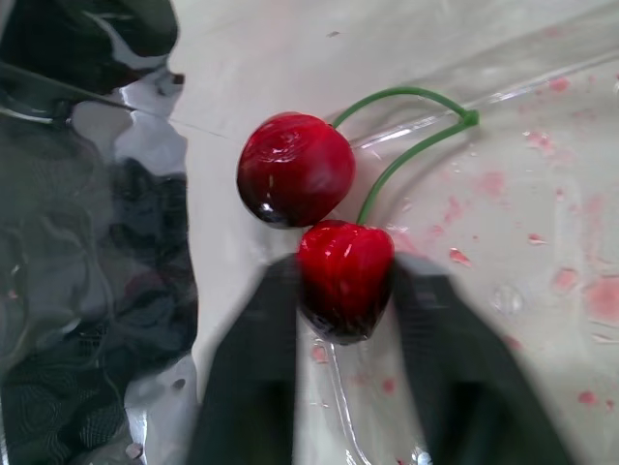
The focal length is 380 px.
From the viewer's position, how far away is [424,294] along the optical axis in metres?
0.078

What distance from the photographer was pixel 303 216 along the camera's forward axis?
100 millimetres

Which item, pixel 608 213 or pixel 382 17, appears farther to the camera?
pixel 382 17

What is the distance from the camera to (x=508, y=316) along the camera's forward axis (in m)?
0.096

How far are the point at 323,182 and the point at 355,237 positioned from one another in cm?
1.6

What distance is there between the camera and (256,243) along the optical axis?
129 mm

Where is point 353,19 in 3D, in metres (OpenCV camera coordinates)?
(0.014, -0.066, 0.117)

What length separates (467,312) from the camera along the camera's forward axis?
0.235ft

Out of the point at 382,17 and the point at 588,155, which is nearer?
the point at 588,155

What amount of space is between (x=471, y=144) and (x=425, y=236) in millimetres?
28

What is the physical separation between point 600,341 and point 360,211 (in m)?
0.067

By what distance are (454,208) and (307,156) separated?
0.043 metres

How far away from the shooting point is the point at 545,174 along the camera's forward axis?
0.093m

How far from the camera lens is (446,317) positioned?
0.071m

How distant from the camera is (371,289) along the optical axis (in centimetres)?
9.1

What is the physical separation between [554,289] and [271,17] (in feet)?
0.398

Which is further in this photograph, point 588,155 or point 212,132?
point 212,132

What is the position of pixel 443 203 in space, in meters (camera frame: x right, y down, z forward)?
(0.037, -0.008, 0.104)

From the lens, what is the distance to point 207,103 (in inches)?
5.46

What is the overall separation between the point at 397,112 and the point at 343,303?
5.8 cm

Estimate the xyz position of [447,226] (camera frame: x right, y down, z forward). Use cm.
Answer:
(3.8, -0.2, 10.3)
